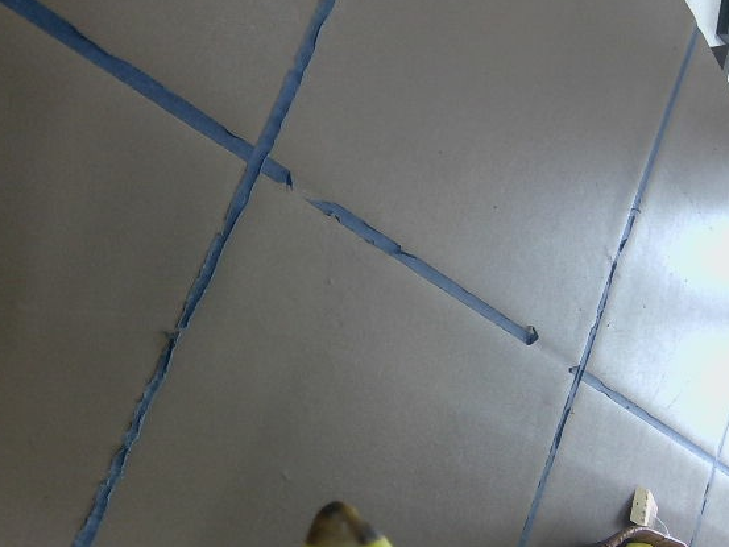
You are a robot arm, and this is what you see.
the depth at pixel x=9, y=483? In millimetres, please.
Roughly 278 mm.

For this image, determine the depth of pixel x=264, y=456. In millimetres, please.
Roughly 369 mm.

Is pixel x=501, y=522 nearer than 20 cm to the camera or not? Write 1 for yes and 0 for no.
0

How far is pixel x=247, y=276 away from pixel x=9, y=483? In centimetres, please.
Roughly 15.6 cm.

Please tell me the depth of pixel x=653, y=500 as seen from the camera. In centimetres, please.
Roughly 71.4 cm.

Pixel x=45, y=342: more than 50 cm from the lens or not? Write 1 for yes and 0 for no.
0

